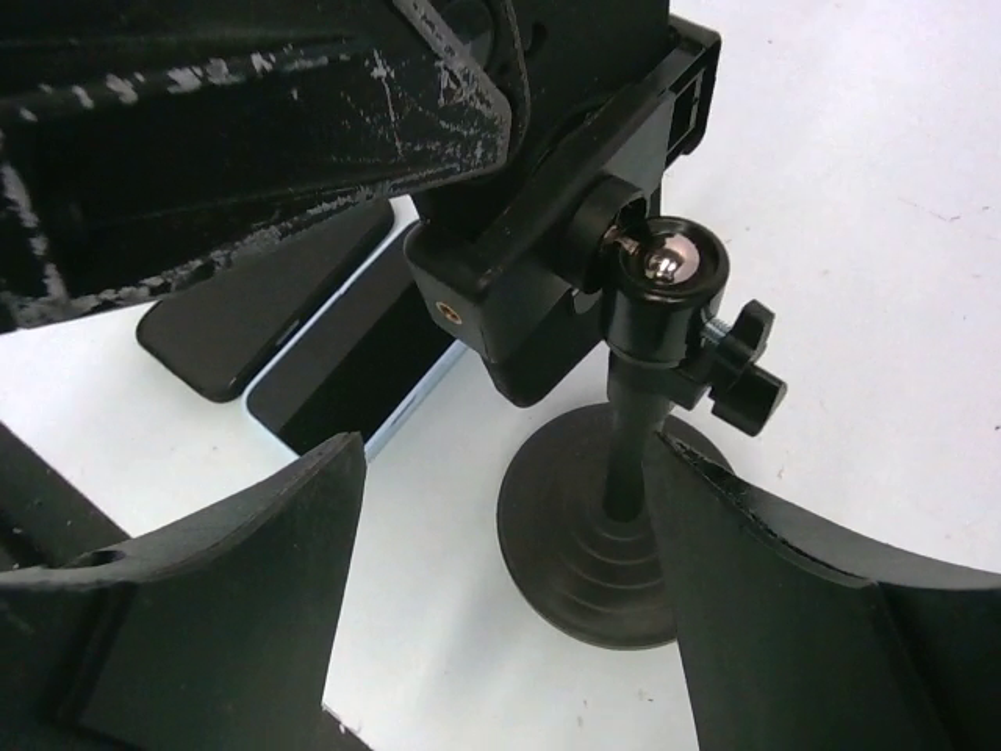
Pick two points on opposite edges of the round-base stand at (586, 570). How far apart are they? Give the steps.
True size ≈ 10.5 cm
Edge pixels: (539, 430), (613, 648)
Apparent size = √((613 - 539)² + (648 - 430)²) = 230 px
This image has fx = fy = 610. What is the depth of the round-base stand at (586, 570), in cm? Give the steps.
Depth = focal length · true size / apparent size = 610 · 10.5 / 230 = 27.8 cm
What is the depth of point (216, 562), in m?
0.076
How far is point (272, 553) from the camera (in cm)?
9.4
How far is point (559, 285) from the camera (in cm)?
15.1
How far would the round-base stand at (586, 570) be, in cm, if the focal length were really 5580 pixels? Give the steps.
Depth = focal length · true size / apparent size = 5580 · 10.5 / 230 = 254.7 cm
